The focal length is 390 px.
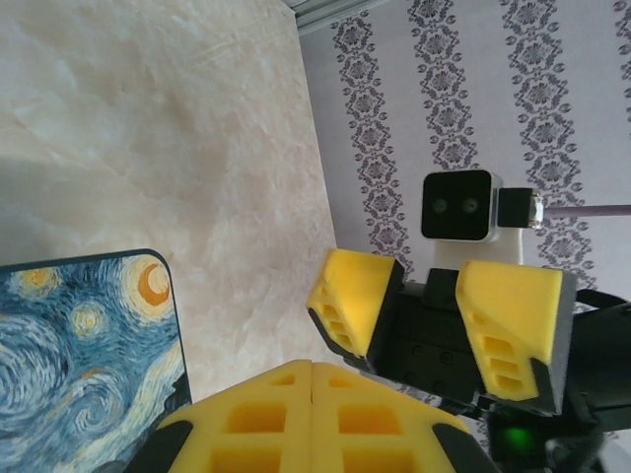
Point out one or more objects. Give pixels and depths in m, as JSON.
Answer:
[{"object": "starry-night tin", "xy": [83, 355], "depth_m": 0.149}]

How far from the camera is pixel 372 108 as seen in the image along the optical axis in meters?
0.68

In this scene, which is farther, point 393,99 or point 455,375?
point 393,99

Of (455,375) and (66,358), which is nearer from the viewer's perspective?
(66,358)

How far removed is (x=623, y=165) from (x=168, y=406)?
26.07 inches

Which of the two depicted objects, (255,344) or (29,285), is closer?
(29,285)

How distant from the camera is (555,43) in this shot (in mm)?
567

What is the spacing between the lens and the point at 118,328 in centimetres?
16.5

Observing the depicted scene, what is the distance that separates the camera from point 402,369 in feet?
0.68

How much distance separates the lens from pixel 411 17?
0.64 meters

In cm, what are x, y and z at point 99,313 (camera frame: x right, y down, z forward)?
(-8.6, 3.0, 15.7)

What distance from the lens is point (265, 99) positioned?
49.1 cm

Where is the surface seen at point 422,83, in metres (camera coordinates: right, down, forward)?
(0.190, -0.262, 0.645)

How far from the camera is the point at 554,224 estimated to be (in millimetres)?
593

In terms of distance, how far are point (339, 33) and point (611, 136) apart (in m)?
0.46

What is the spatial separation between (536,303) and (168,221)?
259 mm

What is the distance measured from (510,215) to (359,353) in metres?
0.11

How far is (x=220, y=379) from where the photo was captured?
333mm
